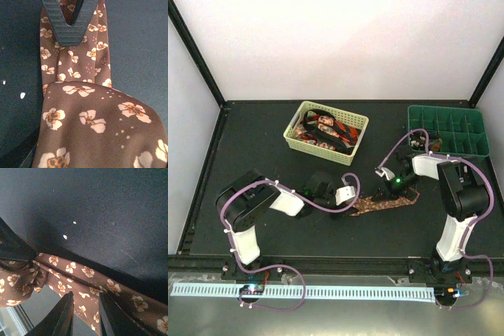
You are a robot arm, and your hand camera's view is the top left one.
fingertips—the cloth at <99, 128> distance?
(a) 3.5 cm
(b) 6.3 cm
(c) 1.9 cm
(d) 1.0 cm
a
